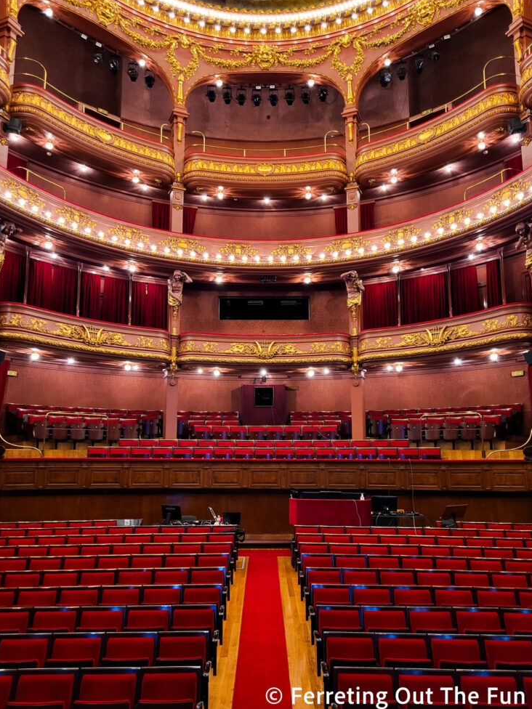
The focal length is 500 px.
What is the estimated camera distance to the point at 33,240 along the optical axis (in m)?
11.8

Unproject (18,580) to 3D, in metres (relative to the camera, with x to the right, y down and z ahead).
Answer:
(-2.01, 1.83, 4.03)

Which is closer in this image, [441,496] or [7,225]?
[441,496]

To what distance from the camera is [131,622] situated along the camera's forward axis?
327cm

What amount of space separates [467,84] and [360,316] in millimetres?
7640

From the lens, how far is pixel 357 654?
9.65ft

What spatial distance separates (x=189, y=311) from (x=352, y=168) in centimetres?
656

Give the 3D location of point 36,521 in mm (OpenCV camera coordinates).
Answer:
(-3480, 2541, 7539)

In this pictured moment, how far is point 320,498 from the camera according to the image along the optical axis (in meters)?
7.14

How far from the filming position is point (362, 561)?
4501mm

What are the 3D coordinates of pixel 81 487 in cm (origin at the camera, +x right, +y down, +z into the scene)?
(-300, 216, 808)

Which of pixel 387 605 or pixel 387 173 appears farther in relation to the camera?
pixel 387 173

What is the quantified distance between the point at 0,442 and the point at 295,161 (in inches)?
426

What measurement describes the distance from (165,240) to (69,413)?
5.37 metres

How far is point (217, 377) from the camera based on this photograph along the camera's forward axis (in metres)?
15.0

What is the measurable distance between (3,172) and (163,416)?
6.89m

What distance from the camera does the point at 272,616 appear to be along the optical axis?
4580 millimetres

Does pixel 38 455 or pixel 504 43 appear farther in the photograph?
pixel 504 43

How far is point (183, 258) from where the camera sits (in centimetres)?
1374

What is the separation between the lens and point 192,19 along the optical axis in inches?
596

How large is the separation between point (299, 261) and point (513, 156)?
19.8ft

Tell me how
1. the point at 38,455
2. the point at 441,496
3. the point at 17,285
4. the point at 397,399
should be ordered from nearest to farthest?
the point at 441,496, the point at 38,455, the point at 17,285, the point at 397,399

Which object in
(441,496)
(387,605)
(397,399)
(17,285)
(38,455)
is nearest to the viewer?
(387,605)
